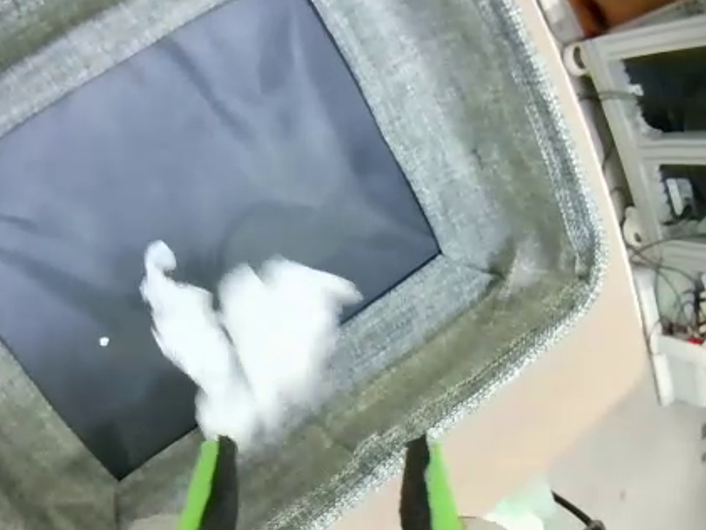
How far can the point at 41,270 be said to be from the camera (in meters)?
0.236

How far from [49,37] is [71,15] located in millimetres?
17

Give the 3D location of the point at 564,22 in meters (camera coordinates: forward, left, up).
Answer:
(1.442, -0.556, 0.635)

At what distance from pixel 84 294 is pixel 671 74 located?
1.445 metres

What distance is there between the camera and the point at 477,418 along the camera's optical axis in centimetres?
35.3

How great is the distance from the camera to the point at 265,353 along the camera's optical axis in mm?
281

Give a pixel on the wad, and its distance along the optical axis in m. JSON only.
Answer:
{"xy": [250, 339], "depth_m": 0.277}

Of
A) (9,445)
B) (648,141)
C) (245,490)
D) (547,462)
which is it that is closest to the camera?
(9,445)

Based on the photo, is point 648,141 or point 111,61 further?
point 648,141

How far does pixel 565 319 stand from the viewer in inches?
10.16

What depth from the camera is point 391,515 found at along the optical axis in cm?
33.6

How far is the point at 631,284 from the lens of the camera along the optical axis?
1.324 ft

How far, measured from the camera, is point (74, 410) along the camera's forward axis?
0.248 m

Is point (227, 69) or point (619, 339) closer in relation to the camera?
point (227, 69)

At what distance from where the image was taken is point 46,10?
0.183 meters

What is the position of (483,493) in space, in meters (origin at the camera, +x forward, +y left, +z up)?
(0.363, -0.086, -0.143)

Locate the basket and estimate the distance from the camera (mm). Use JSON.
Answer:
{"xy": [450, 19], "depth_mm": 264}

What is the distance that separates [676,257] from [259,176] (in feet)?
4.902

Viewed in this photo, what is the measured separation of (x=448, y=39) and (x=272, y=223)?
0.122 m
